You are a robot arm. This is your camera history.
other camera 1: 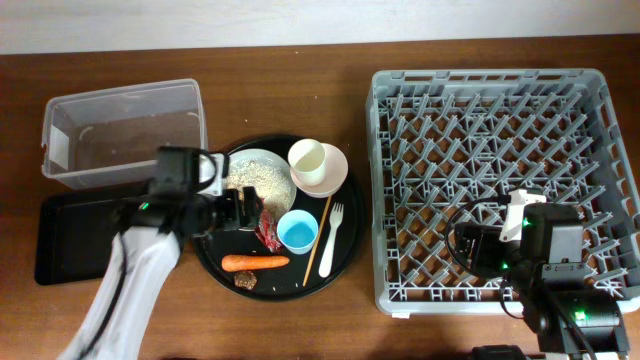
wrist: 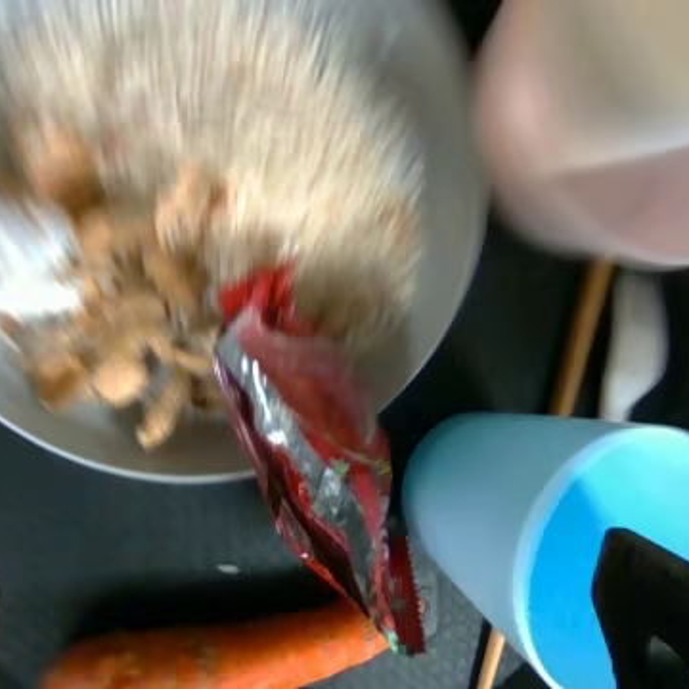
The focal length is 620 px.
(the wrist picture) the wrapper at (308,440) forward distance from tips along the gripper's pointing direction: 0.062 m.
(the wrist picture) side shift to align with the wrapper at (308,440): Right by 0.003 m.
